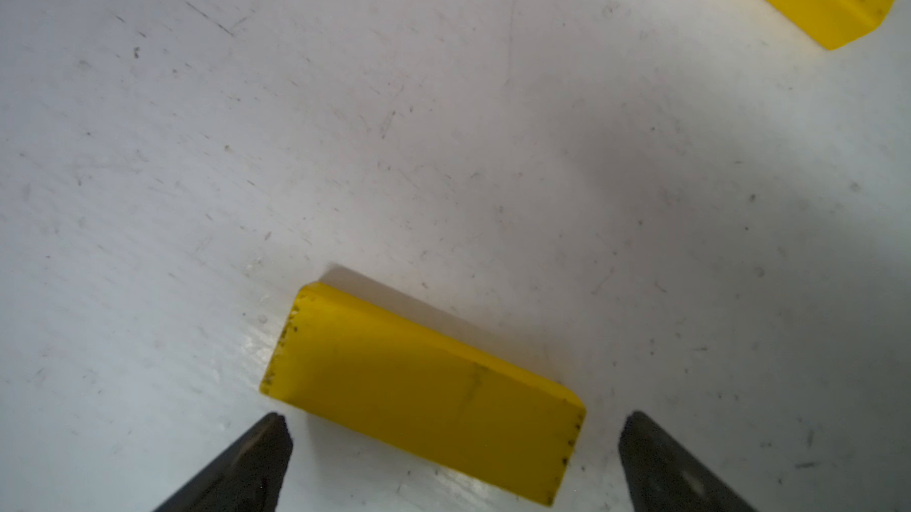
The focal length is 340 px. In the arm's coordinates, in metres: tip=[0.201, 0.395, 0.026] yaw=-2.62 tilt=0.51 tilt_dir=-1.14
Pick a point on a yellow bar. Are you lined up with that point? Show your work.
Yellow bar: at (424, 393)
Going straight down, the gripper lands at: (457, 430)
Error right in the image ≈ -0.009 m
Error up in the image ≈ 0.010 m
Image right, in the arm's axes = (cos(yaw), sin(yaw)) = (cos(-2.62), sin(-2.62)) = (-0.867, -0.498)
Image up, in the arm's axes = (-sin(yaw), cos(yaw)) = (0.498, -0.867)
Move = error right * image right + error up * image up = -0.009 * (-0.867, -0.498) + 0.010 * (0.498, -0.867) = (0.013, -0.004) m
Goal = tip + move = (0.201, 0.395) + (0.013, -0.004) = (0.214, 0.391) m
Distance to move = sqrt(0.013^2 + (-0.004)^2) = 0.014 m
Lined up (within 0.02 m)? 0.014 < 0.02, so yes
